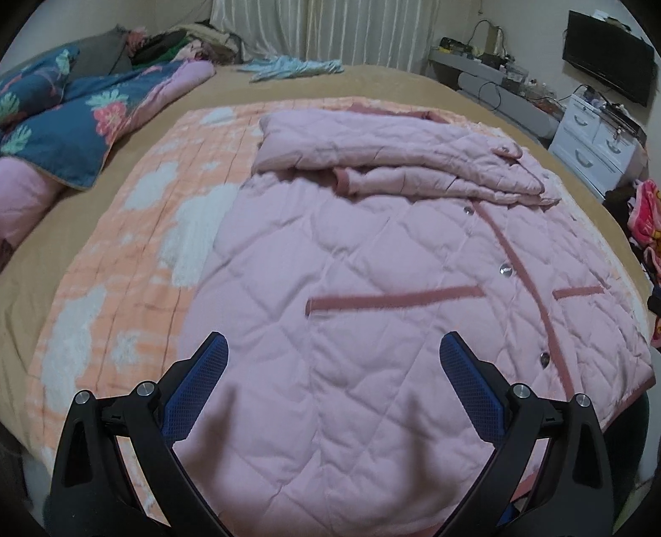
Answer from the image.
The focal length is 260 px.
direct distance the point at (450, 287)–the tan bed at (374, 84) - 39.0 in.
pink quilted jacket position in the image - (374, 299)
